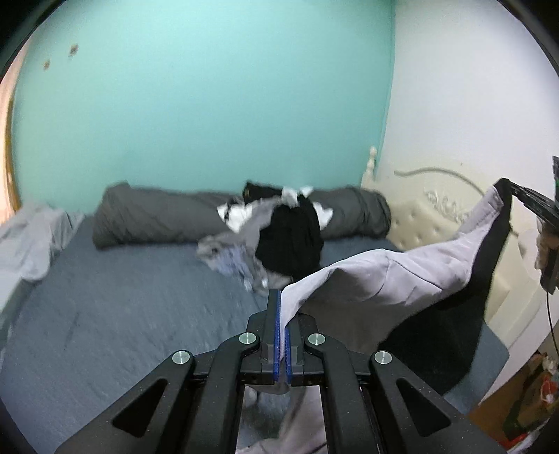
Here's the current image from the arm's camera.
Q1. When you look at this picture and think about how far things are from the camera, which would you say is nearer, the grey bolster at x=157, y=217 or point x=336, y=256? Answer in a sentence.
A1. The grey bolster at x=157, y=217 is closer to the camera.

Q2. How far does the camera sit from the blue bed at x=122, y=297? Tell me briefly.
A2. About 574mm.

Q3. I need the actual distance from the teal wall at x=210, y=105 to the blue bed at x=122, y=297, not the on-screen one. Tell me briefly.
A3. roughly 962mm

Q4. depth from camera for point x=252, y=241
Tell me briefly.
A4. Depth: 955mm.

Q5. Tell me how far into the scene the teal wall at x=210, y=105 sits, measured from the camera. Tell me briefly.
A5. About 915mm from the camera.

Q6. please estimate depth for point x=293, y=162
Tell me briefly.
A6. Looks like 1260mm.

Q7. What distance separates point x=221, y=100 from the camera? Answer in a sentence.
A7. The depth is 927mm.

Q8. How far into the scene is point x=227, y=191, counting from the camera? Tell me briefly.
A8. Looks like 1204mm.

